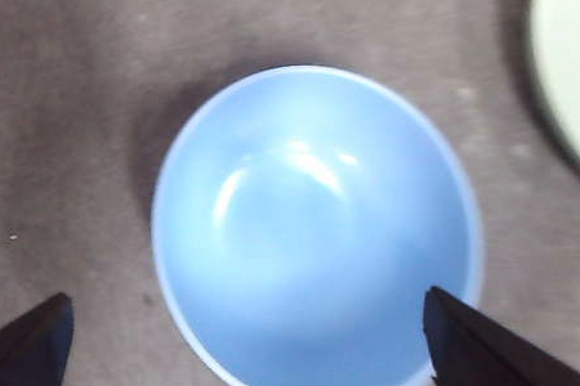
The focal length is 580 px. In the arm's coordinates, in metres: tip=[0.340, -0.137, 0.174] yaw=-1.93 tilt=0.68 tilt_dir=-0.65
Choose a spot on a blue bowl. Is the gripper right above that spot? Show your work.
Blue bowl: at (313, 205)
Where the gripper would land: (194, 320)
Offset right in the picture ≈ 0.061 m
Offset up in the picture ≈ 0.054 m
Picture right, in the arm's axes = (cos(yaw), sin(yaw)) = (cos(-1.93), sin(-1.93)) = (-0.352, -0.936)
Picture up, in the arm's axes = (-sin(yaw), cos(yaw)) = (0.936, -0.352)
Move = offset right × picture right + offset up × picture up = 0.061 × (-0.352, -0.936) + 0.054 × (0.936, -0.352) = (0.029, -0.076) m
Goal = tip + move = (0.340, -0.137) + (0.029, -0.076) = (0.369, -0.213) m
Length of the move = √(0.029² + (-0.076)²) = 0.081 m
Lined up (within 0.02 m)? 0.081 ≥ 0.02, so no
